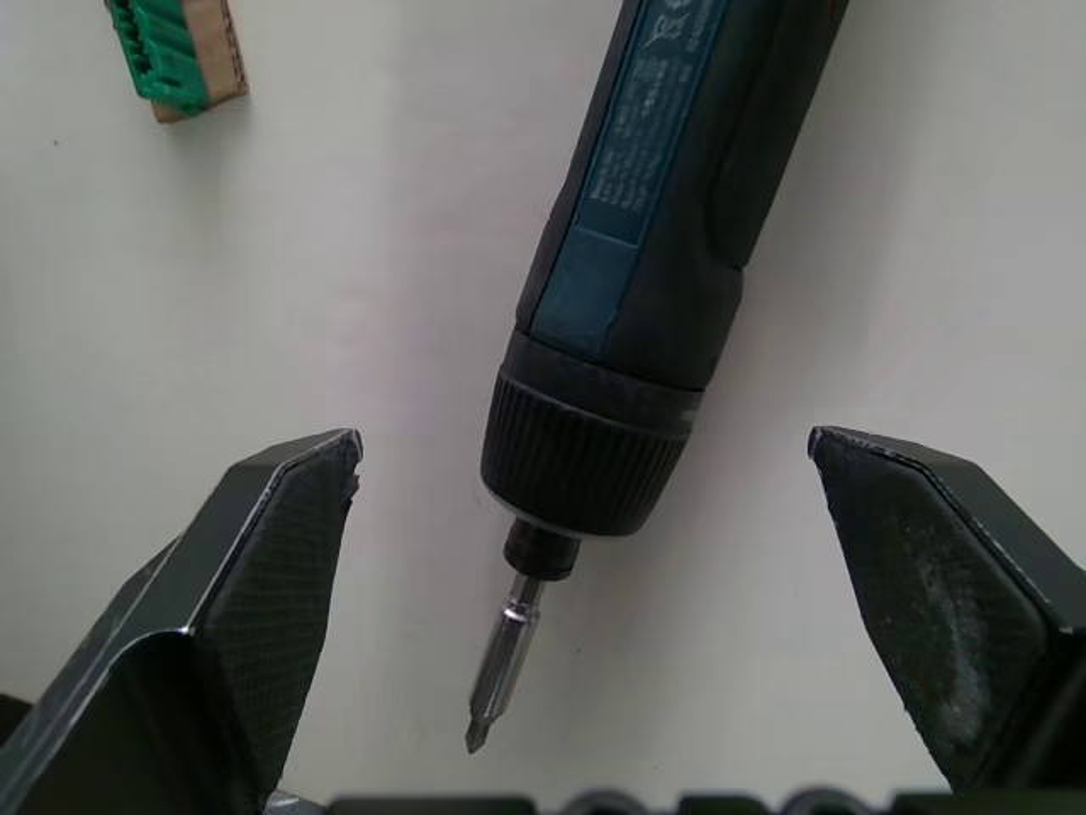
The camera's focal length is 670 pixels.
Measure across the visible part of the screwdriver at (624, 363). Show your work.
True size ≈ 3.4 cm
Opposite edges: (516, 325), (701, 391)
Apparent size = sqrt((701 - 516)^2 + (391 - 325)^2) = 196 px
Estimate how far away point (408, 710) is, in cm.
17.4
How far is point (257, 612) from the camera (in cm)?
6.7
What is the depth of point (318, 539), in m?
0.085
